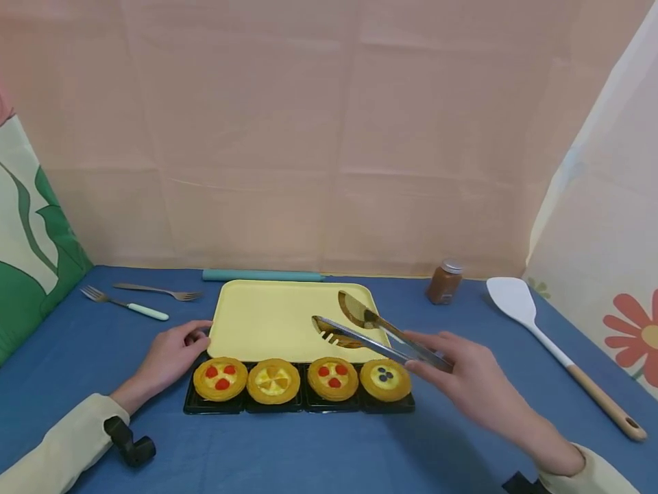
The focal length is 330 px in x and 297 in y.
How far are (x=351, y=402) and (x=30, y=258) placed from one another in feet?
1.848

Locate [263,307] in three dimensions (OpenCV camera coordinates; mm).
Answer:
(-124, 127, 609)

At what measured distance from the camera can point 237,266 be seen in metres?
0.745

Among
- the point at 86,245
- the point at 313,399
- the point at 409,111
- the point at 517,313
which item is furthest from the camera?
the point at 517,313

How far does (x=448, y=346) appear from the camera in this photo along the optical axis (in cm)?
39.9

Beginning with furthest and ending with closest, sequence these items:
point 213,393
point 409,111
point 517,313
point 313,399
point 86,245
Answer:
point 517,313
point 86,245
point 409,111
point 313,399
point 213,393

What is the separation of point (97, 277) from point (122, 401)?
1.264 feet

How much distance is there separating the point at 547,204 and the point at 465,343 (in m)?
0.574

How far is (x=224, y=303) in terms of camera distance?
606 millimetres

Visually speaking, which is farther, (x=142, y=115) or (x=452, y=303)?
(x=452, y=303)

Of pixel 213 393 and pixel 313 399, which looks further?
pixel 313 399

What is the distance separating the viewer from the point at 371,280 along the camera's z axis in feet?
2.581

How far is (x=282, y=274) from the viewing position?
719 millimetres

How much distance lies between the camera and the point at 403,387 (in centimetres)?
48.3

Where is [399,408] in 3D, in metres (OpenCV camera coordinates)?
(0.102, 0.260, 0.483)

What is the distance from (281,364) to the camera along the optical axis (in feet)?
1.553

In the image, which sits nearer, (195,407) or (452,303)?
(195,407)

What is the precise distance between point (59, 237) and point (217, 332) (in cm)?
36.2

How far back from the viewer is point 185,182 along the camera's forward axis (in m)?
0.580

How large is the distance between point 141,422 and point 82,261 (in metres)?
0.410

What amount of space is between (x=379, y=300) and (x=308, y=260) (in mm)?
189

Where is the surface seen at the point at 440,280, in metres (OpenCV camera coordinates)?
(0.229, 0.076, 0.694)

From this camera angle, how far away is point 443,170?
2.031 ft
